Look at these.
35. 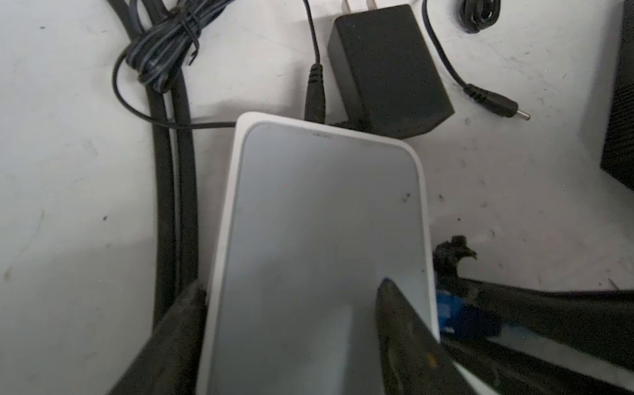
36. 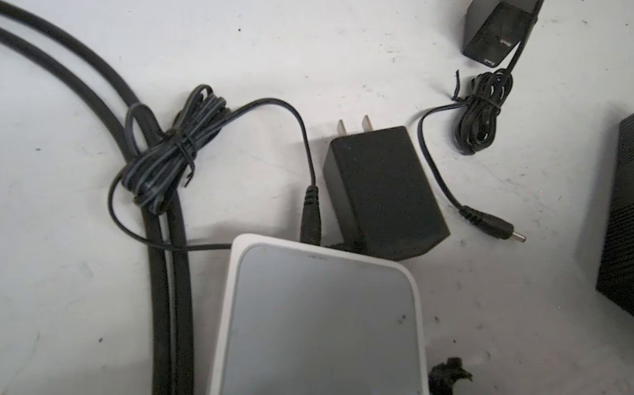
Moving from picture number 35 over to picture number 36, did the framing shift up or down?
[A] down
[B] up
[B] up

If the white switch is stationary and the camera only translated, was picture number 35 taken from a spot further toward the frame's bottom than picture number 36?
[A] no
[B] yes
[B] yes

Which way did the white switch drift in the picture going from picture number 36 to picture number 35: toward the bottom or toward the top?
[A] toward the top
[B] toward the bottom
[A] toward the top

